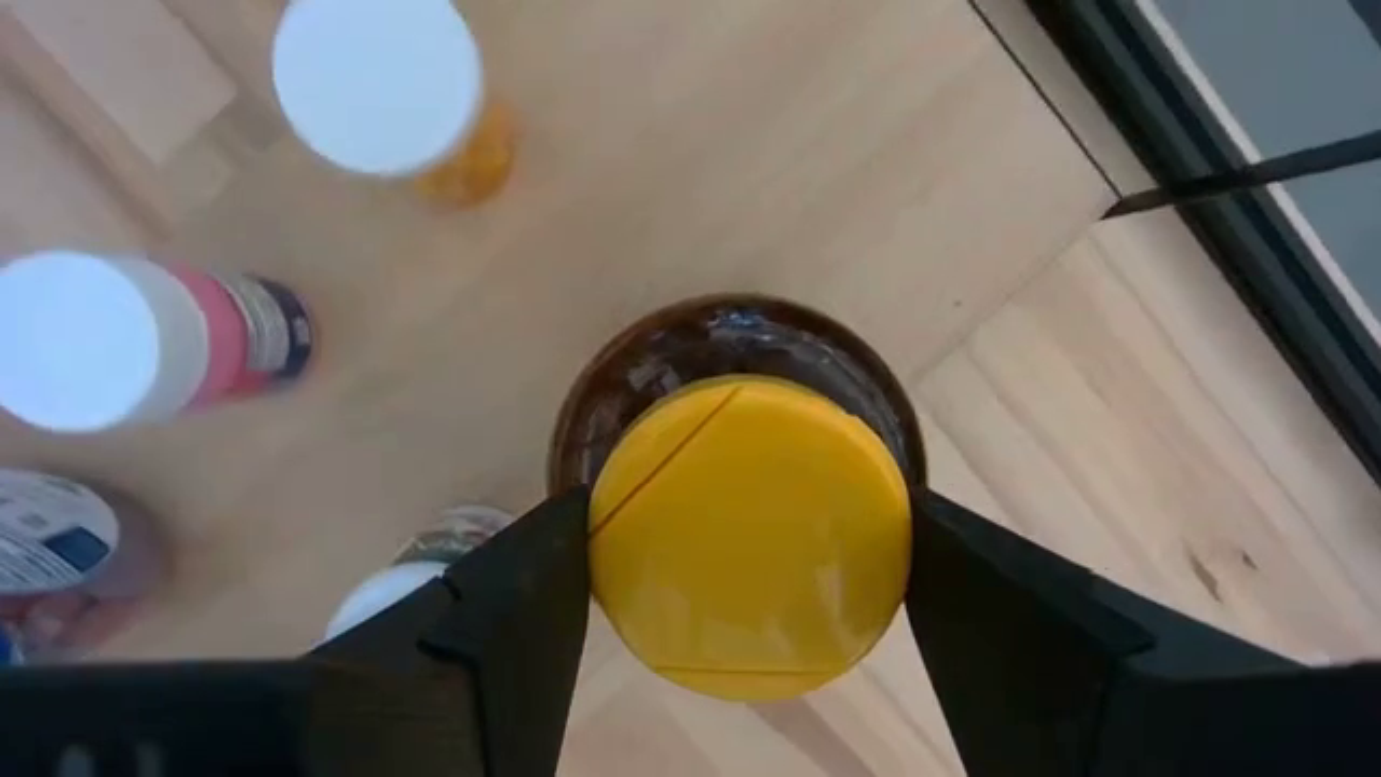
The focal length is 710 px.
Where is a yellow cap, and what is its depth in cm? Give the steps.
Location: (749, 506)
Edges: (749, 378), (749, 698)
Span in pixels = 698 − 378 = 320 px
Real span ≈ 4.6 cm
Depth = focal length × real span ÷ span in pixels = 710 × 4.6 ÷ 320 = 10.2 cm
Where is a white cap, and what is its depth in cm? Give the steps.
Location: (376, 57)
Edges: (277, 88), (482, 88)
Span in pixels = 482 − 277 = 205 px
Real span ≈ 4.5 cm
Depth = focal length × real span ÷ span in pixels = 710 × 4.5 ÷ 205 = 15.6 cm
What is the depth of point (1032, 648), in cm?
7.0
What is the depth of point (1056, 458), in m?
0.293
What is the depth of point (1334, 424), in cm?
29.9
